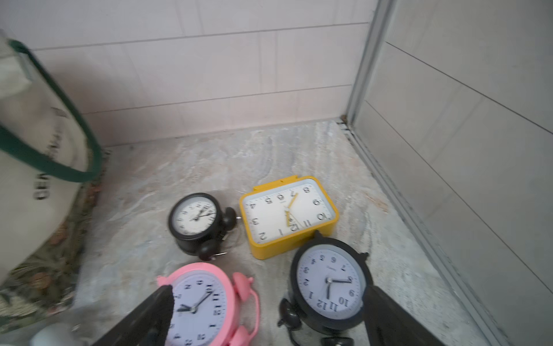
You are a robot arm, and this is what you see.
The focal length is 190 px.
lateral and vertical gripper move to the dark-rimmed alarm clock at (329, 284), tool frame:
right by 0.075 m and down by 0.131 m
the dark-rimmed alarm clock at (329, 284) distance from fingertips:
0.183 m
